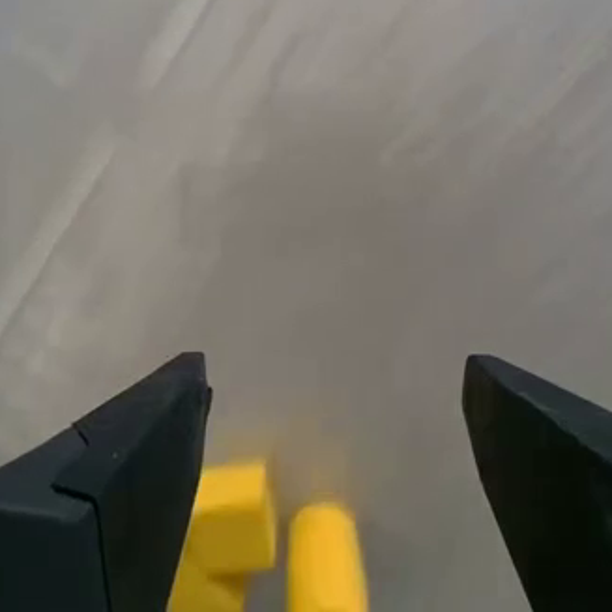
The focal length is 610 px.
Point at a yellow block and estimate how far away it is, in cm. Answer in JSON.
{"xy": [326, 577], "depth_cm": 21.7}
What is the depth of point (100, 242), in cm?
23.2
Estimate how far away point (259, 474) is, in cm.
23.9
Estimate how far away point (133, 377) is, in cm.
24.6
